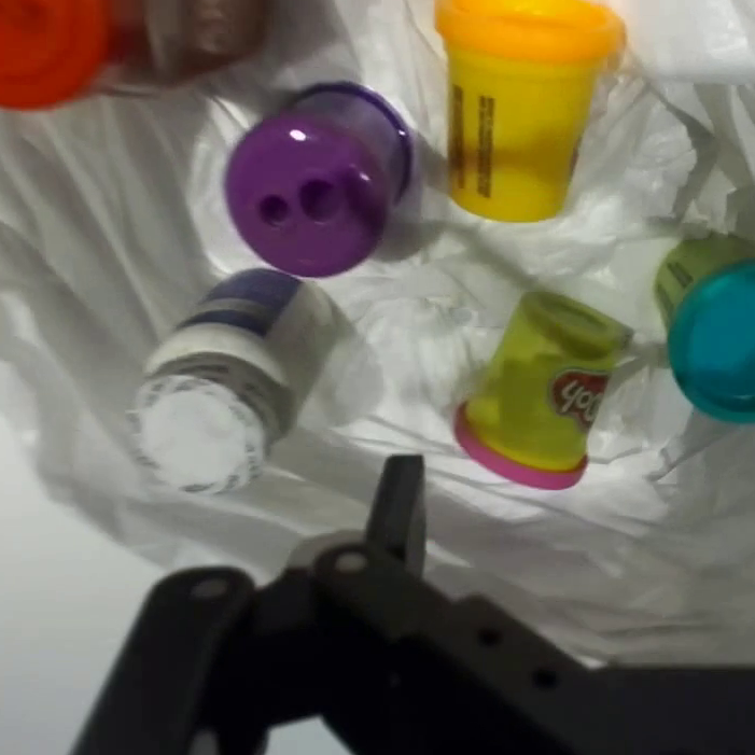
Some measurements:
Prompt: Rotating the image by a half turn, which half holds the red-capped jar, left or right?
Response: right

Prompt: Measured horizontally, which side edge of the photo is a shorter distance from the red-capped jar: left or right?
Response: left

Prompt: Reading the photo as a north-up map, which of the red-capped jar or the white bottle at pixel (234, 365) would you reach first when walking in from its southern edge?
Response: the white bottle

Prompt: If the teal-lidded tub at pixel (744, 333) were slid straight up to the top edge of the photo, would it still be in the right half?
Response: yes

